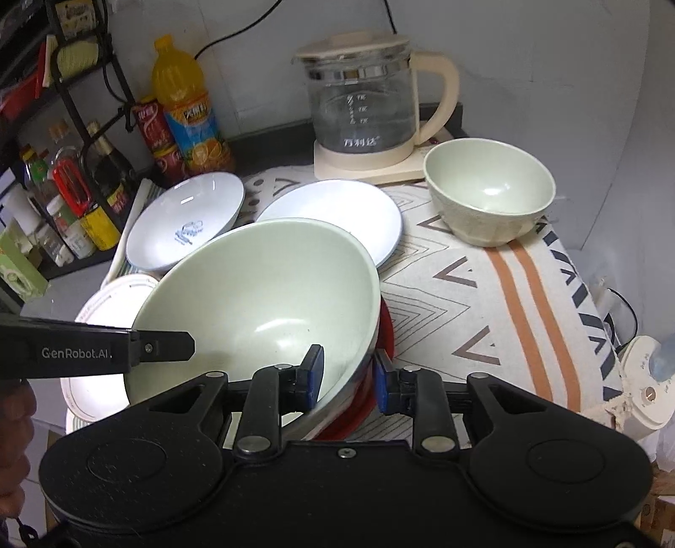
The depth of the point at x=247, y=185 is 18.3 inches.
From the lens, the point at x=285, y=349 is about 7.7 inches away.
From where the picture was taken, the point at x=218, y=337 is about 7.7 inches away.
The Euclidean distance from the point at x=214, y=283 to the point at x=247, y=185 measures 12.5 inches.
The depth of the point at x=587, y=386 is 8.5 inches.
